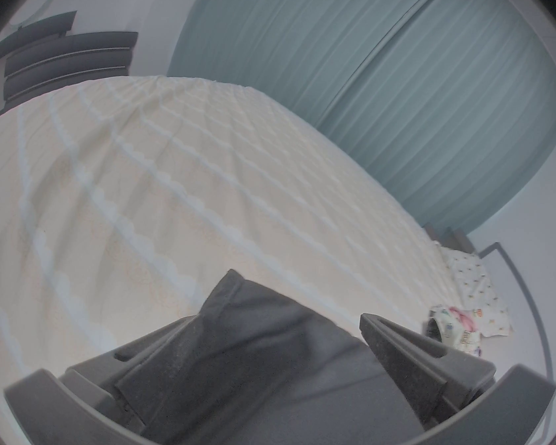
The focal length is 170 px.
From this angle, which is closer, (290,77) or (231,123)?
(231,123)

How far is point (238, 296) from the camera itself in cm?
14.1

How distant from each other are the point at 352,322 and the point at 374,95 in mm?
1374

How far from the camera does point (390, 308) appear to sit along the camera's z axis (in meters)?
0.25

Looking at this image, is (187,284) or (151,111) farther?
(151,111)

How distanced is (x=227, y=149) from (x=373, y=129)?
1209 millimetres

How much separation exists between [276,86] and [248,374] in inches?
61.02

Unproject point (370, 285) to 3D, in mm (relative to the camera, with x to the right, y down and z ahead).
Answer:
(158, 105, 259)

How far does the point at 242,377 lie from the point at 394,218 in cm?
75.2

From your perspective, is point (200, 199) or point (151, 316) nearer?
point (151, 316)

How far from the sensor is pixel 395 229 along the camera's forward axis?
1.788 feet

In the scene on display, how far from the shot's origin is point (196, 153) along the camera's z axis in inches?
9.58

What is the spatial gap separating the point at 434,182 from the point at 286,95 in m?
1.32

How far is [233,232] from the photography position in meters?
0.19

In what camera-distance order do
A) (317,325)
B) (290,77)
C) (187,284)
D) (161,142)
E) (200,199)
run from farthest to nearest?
(290,77), (161,142), (200,199), (317,325), (187,284)

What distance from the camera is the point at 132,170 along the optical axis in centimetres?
16.6

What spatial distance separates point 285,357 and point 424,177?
1.53 metres

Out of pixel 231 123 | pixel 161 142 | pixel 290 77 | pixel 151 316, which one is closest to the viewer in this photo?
pixel 151 316

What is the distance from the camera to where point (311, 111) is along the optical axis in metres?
1.14

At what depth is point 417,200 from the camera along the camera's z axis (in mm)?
1162

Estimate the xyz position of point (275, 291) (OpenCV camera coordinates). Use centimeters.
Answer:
(-0.3, 7.0, 16.5)

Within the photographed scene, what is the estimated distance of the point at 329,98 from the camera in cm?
104.4

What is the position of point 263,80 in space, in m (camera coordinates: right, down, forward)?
(-0.111, -1.115, 1.131)
